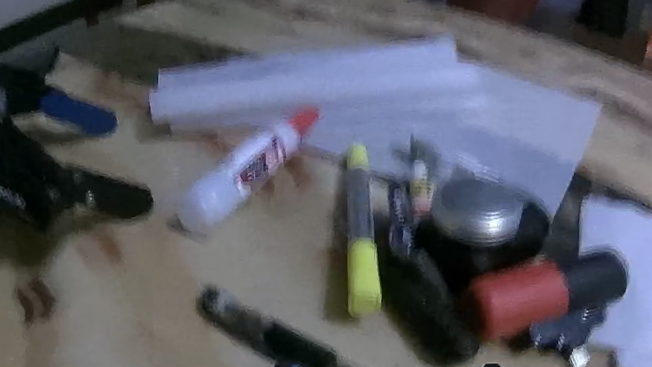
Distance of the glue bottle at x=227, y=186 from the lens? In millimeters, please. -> The depth is 237 mm.
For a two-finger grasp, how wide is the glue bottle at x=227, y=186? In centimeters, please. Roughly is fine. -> Maybe 2 cm.
